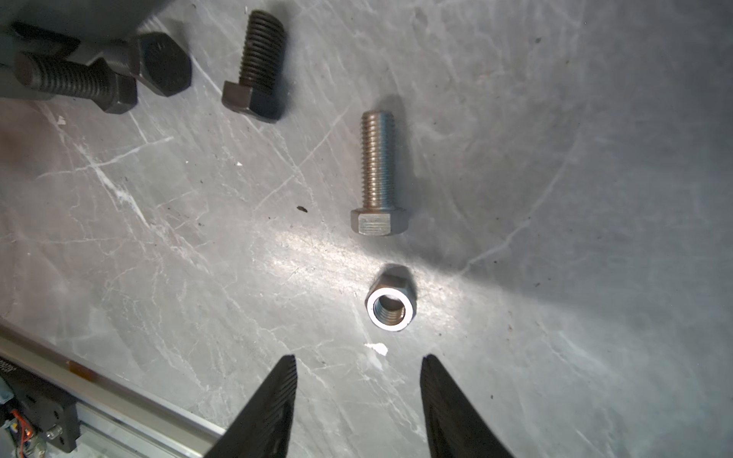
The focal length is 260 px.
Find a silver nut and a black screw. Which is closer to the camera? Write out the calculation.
Silver nut: pixel (390, 299), depth ≈ 13.7 cm
Black screw: pixel (248, 97), depth ≈ 10.9 cm
Comparison: 10.9 < 13.7
Closer: black screw
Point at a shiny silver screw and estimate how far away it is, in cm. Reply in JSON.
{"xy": [378, 218], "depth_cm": 10.8}
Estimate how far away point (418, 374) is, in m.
0.149
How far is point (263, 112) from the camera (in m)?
0.114
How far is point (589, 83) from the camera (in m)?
0.099
